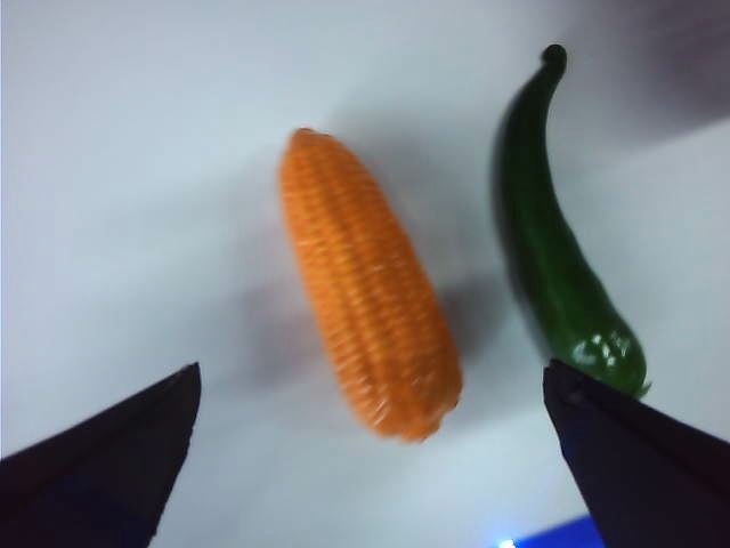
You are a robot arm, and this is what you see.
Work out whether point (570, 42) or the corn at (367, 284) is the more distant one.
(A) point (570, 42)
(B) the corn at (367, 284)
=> A
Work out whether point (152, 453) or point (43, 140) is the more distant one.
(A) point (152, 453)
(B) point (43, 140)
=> B
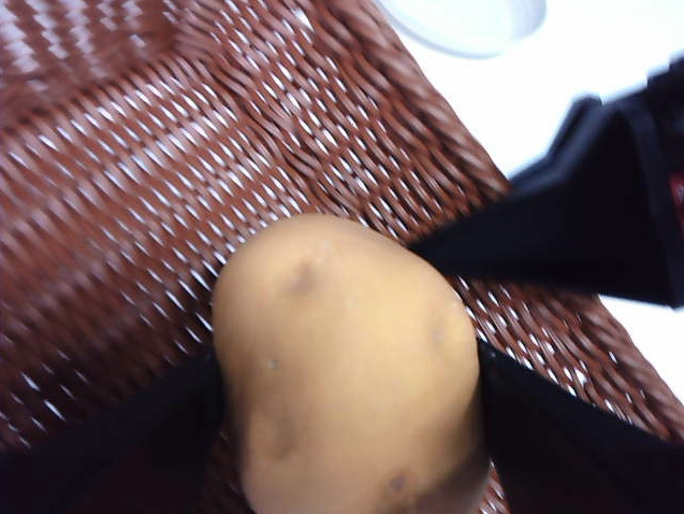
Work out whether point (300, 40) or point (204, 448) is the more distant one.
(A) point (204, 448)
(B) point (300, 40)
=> B
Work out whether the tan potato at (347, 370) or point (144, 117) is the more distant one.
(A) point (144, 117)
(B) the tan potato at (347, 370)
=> A
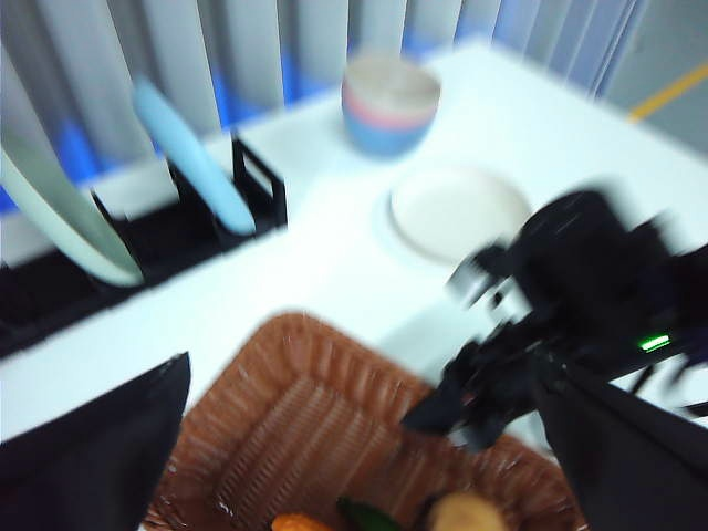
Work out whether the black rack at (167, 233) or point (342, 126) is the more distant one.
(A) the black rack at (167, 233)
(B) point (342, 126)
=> B
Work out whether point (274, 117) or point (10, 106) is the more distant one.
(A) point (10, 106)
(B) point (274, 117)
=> B
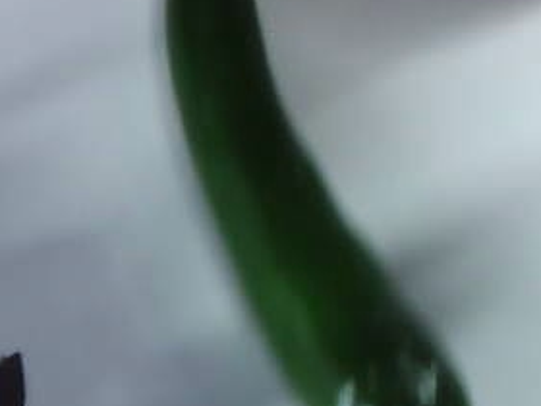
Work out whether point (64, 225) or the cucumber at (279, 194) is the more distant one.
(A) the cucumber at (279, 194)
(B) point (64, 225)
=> B
